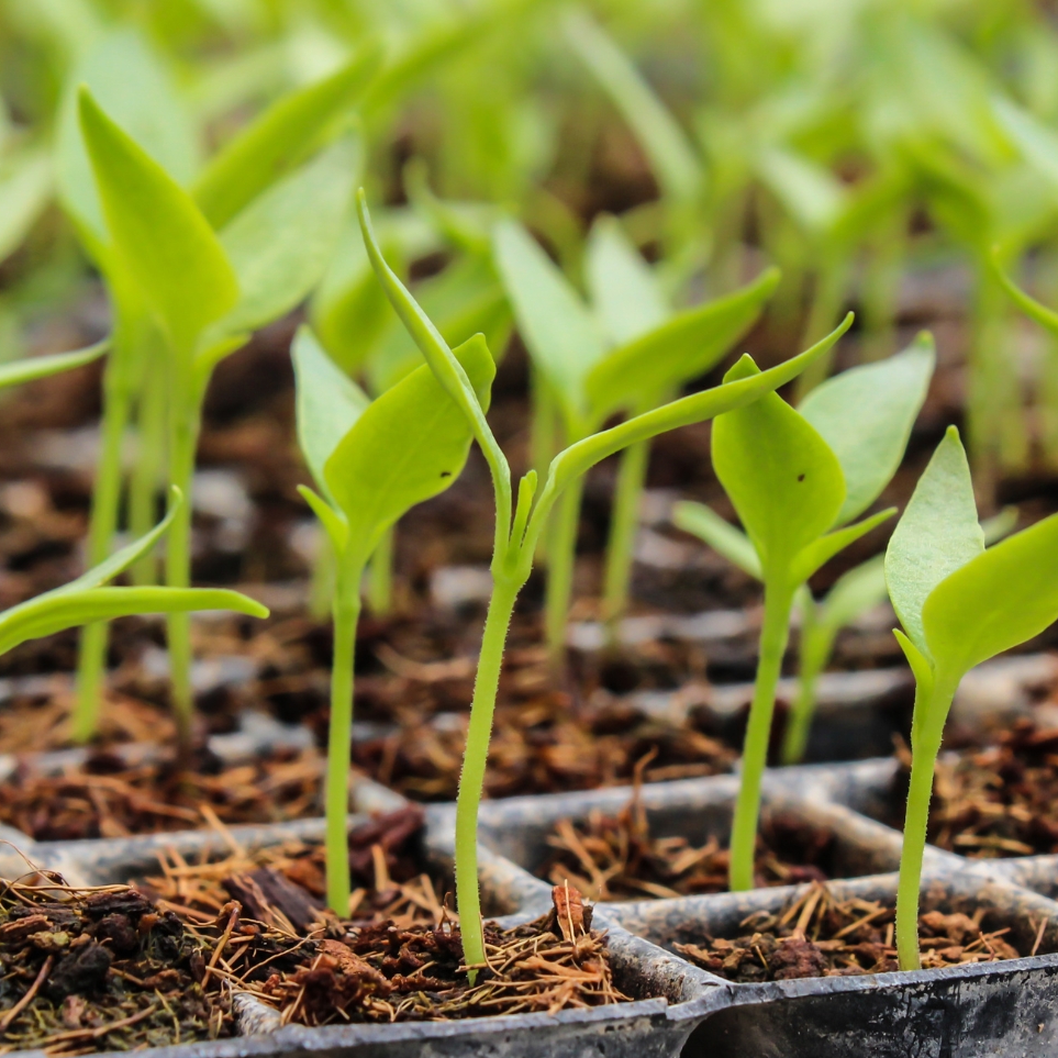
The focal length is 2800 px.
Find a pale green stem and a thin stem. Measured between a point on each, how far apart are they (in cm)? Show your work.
Pale green stem: pixel (341, 742), depth ≈ 28.0 cm
Thin stem: pixel (482, 748), depth ≈ 26.1 cm
Difference in the image plane ≈ 1.4 cm
Depth difference = 28.0 - 26.1 = 1.9 cm
Straight-line distance = sqrt(difference in the image plane^2 + depth difference^2) = sqrt(1.4^2 + 1.9^2) = 2.4 cm
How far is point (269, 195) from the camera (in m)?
0.31
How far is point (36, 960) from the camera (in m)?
0.26
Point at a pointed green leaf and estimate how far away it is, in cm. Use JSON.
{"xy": [157, 233], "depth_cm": 29.0}
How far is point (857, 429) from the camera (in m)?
0.29
